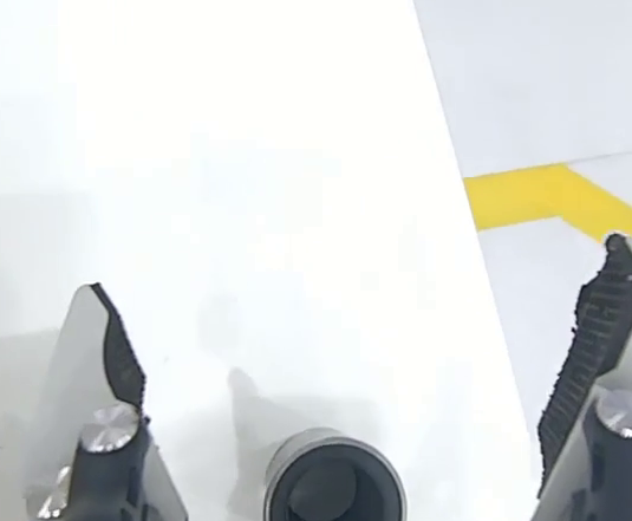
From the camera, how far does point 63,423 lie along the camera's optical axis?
0.307 feet

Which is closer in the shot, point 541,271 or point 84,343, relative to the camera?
point 84,343

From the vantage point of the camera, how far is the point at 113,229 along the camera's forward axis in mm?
287

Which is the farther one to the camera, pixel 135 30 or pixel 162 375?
pixel 135 30

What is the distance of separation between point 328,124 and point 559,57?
0.912 meters

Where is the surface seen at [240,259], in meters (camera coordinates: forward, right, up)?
(0.286, -0.038, 0.001)

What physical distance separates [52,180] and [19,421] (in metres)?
0.115

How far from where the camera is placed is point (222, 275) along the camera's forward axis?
0.283m

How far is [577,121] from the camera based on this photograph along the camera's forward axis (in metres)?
0.987

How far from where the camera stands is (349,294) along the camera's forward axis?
0.930 ft

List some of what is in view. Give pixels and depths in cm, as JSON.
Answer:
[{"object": "dark open-topped cylindrical cup", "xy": [333, 510], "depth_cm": 21.5}, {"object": "white table", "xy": [174, 139], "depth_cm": 29.9}]

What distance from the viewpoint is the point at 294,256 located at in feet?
0.941

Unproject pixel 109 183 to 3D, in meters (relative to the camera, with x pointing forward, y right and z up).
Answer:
(0.292, -0.103, 0.038)

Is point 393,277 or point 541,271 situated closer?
point 393,277

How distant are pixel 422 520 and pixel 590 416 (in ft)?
0.688

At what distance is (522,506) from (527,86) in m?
0.910

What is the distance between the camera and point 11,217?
28.6cm

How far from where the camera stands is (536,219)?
3.008 ft
